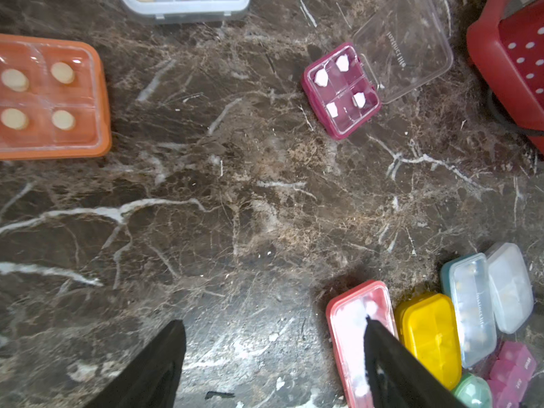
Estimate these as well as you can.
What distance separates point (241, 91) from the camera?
About 19.8 centimeters.
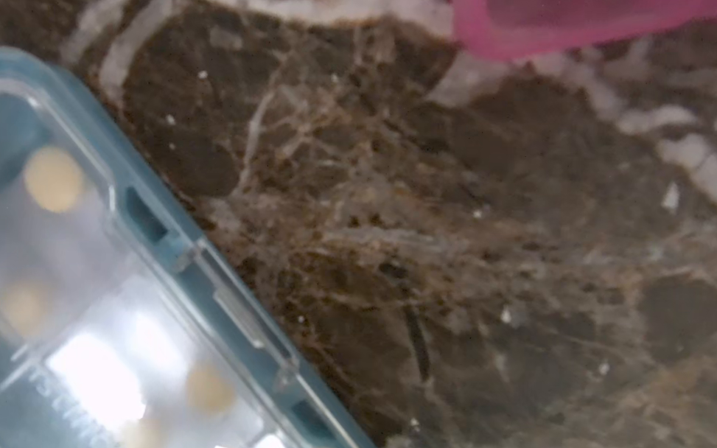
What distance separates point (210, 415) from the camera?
About 9.8 centimeters.
